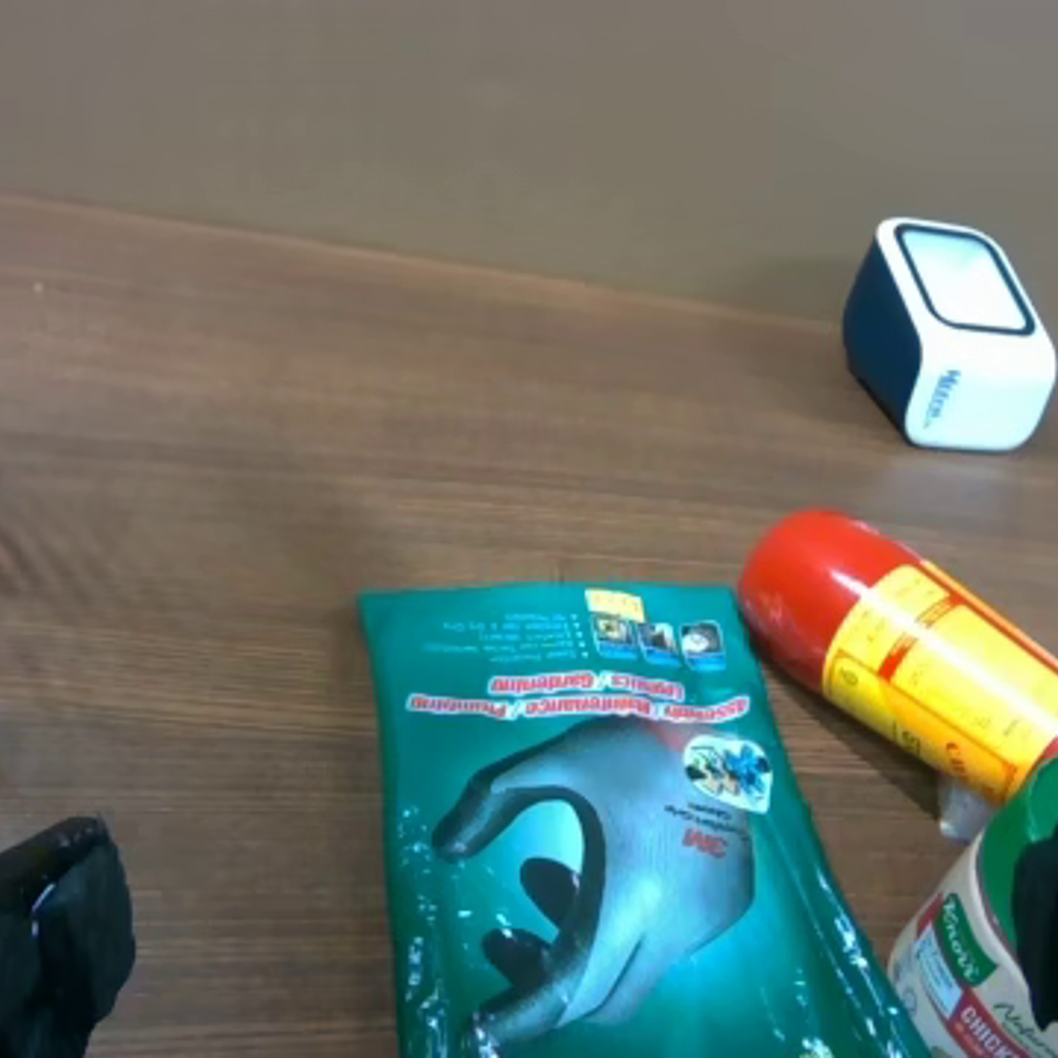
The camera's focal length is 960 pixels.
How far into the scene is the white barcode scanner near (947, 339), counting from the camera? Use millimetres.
506 mm
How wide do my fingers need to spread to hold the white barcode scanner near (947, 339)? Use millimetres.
119 mm
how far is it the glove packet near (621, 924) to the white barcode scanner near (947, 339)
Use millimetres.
378 mm
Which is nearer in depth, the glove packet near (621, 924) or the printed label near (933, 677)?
the glove packet
